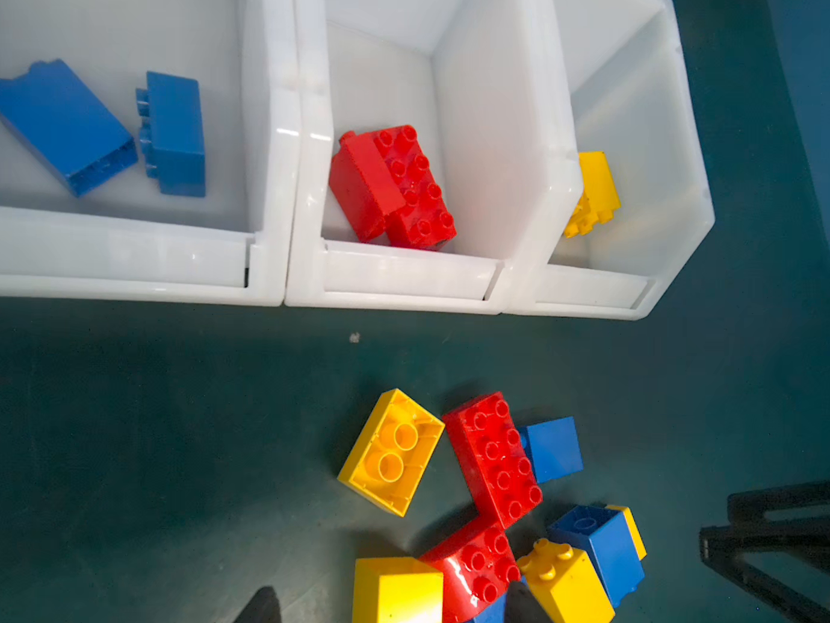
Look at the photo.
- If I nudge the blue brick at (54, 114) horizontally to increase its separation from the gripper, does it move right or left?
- left
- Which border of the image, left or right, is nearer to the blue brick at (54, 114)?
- left
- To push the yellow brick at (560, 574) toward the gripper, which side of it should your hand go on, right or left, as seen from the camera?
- right
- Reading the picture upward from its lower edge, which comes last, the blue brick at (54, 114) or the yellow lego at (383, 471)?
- the blue brick
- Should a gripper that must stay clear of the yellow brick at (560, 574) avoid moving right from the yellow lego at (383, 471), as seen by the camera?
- yes
